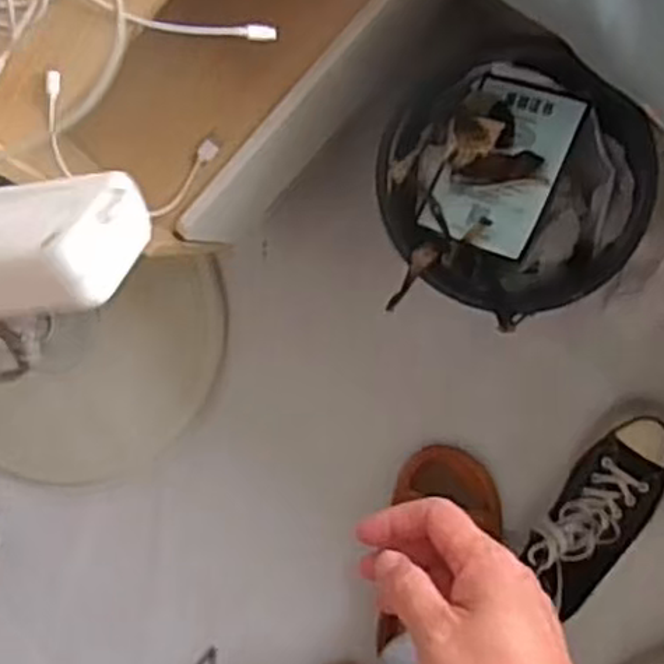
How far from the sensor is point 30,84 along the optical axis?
640 millimetres

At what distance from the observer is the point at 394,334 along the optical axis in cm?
103.6

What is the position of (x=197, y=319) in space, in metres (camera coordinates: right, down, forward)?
(-0.156, -0.017, 1.074)

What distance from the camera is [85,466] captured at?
3.624ft

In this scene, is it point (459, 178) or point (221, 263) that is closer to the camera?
point (459, 178)

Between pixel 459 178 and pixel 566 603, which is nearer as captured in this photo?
pixel 459 178

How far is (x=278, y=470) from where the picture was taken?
1101mm

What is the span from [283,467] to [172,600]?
0.20 m

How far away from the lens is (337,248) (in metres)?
1.02

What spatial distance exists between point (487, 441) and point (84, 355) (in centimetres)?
47.5

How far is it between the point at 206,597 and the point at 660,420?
0.57 m

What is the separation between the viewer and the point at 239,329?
1076mm

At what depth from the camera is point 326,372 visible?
1069mm

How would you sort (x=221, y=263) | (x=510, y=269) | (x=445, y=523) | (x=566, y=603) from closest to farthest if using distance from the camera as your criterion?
1. (x=445, y=523)
2. (x=510, y=269)
3. (x=566, y=603)
4. (x=221, y=263)

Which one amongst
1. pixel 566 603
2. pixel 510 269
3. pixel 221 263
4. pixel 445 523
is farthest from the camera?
pixel 221 263

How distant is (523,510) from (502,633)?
65.5cm

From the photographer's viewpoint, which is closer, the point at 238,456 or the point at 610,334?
the point at 610,334

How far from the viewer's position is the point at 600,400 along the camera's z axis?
39.35 inches

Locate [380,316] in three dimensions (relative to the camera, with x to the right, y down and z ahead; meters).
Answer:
(0.057, -0.019, 1.036)

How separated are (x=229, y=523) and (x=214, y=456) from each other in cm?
8.1

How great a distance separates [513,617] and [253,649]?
0.78 m

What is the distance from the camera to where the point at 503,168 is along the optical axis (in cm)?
75.4

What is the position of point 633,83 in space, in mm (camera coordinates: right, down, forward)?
(201, -165, 578)
